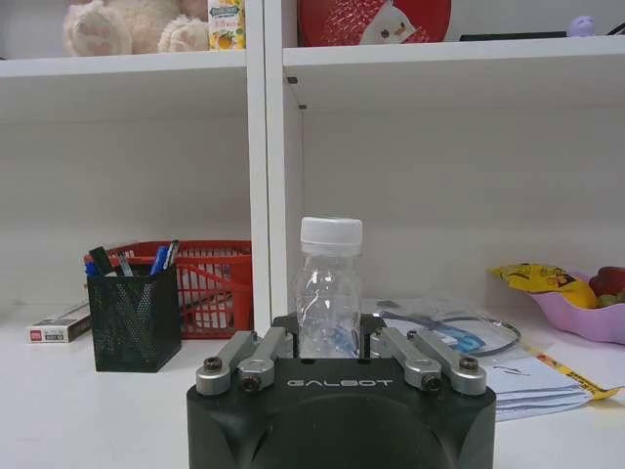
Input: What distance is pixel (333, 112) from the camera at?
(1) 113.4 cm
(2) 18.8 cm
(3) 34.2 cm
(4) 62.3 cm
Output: 4
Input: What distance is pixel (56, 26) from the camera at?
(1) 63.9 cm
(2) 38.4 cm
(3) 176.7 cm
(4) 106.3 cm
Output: 1
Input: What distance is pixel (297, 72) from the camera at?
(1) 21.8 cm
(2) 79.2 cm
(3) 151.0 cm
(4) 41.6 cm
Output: 4
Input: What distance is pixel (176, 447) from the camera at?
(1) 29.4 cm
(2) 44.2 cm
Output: 1
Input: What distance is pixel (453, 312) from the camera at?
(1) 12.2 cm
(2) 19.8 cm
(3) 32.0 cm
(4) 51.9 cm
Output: 4
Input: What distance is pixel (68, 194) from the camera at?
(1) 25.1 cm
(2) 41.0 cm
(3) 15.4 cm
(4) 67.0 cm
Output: 4
